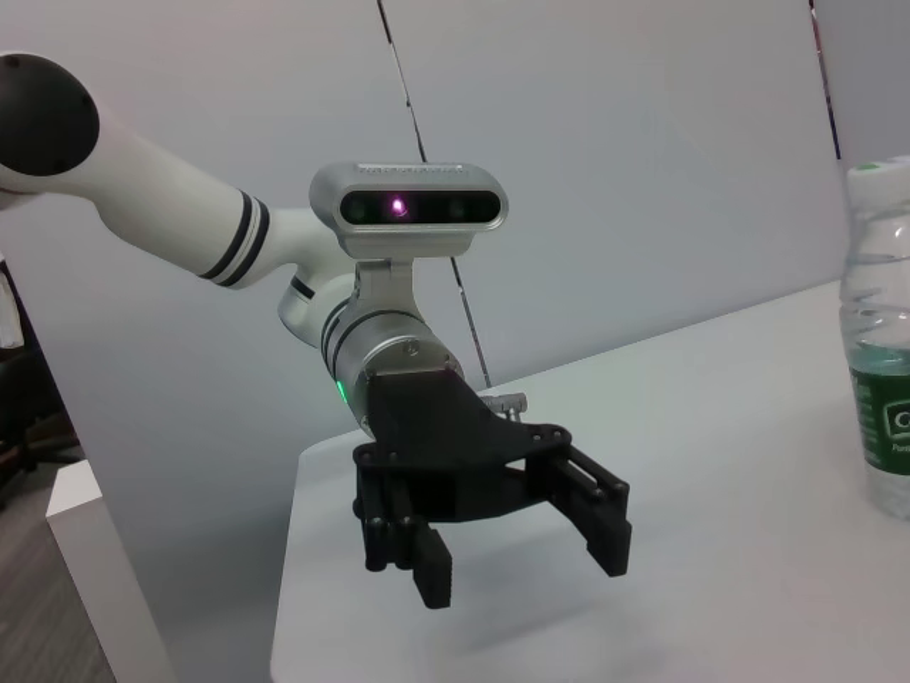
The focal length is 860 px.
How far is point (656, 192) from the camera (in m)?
0.86
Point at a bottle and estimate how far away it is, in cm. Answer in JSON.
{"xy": [876, 273], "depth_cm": 41.1}
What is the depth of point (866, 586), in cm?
40.1
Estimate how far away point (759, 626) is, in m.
0.39
